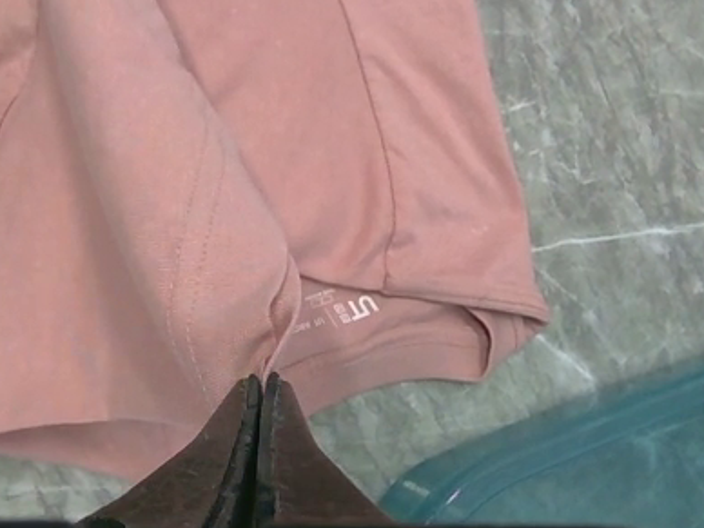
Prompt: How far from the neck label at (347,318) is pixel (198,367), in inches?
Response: 6.9

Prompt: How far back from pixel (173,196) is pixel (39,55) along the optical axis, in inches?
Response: 3.6

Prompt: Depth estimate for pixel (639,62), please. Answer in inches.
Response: 16.2

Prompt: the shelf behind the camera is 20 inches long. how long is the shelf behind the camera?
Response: the shelf is 20 inches long.

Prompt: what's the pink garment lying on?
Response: it's lying on a grey marbled surface with white veins.

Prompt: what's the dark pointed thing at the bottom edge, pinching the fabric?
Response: the gripper's fingers

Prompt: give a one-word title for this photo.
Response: laundry

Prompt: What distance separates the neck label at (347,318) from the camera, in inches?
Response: 13.6

